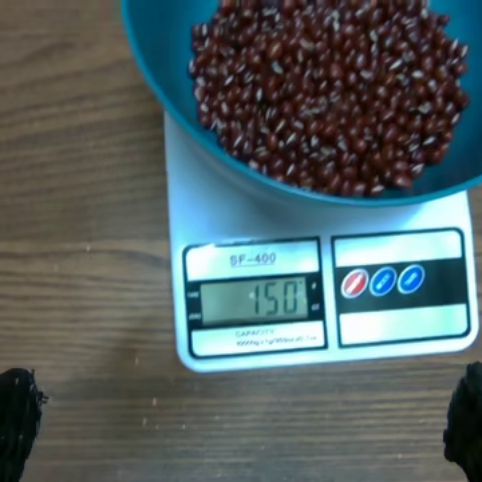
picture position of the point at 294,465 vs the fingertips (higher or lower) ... Lower.
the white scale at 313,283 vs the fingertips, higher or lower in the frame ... Higher.
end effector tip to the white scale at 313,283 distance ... 125 mm.
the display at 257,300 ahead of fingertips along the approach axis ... 109 mm.
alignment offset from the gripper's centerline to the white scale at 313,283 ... Right: 31 mm, then down: 41 mm.
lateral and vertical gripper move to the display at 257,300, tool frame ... Right: 3 mm, then down: 48 mm.
